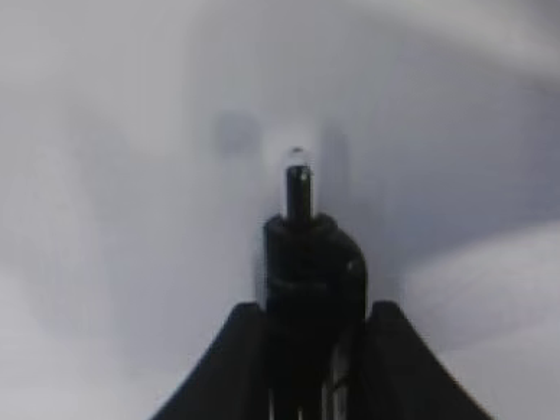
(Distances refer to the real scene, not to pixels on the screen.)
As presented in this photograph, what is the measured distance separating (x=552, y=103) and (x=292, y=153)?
42 mm

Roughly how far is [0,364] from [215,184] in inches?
2.19

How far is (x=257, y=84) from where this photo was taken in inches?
4.42

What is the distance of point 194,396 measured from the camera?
0.09 m

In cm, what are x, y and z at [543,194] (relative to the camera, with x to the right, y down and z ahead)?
(4.3, -0.3, 11.4)

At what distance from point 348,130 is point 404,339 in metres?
0.03

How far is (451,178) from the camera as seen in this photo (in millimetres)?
115

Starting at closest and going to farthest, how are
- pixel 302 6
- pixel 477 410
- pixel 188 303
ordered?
pixel 477 410
pixel 302 6
pixel 188 303

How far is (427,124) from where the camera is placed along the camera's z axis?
11.2cm

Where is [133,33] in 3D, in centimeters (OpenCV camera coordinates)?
(-2.3, -2.8, 11.1)

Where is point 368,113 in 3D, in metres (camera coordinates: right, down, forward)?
(0.014, -0.015, 0.112)

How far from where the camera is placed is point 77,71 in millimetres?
115

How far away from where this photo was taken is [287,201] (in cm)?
10.9

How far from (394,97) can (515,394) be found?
6.0 cm

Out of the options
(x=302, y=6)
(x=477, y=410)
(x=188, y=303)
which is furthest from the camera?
(x=188, y=303)

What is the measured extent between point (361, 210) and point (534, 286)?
33 mm

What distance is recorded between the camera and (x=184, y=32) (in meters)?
0.11

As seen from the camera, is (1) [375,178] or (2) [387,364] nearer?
(2) [387,364]

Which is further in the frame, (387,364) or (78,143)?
(78,143)

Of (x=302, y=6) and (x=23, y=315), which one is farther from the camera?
(x=23, y=315)

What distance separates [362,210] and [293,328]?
0.02m

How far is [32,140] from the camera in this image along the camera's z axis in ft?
0.39

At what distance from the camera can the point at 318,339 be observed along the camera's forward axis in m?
0.11
